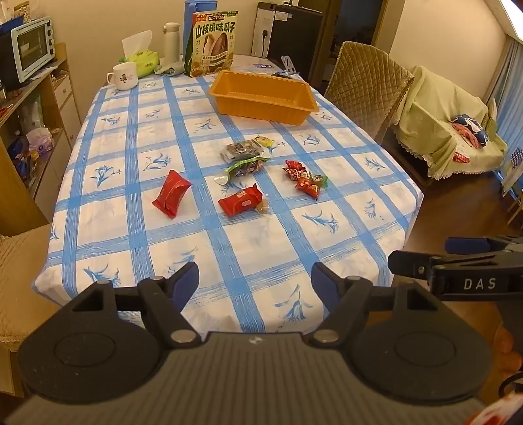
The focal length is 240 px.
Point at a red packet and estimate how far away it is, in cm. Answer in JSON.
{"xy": [171, 193], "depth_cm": 35.3}
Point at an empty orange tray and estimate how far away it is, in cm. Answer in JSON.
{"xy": [261, 110], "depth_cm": 56.7}
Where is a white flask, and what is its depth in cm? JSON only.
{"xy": [172, 41], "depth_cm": 78.7}
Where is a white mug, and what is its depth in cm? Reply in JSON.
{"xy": [123, 75], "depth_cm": 61.6}
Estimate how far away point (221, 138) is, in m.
0.518
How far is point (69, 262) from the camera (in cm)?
28.0
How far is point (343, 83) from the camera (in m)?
1.090
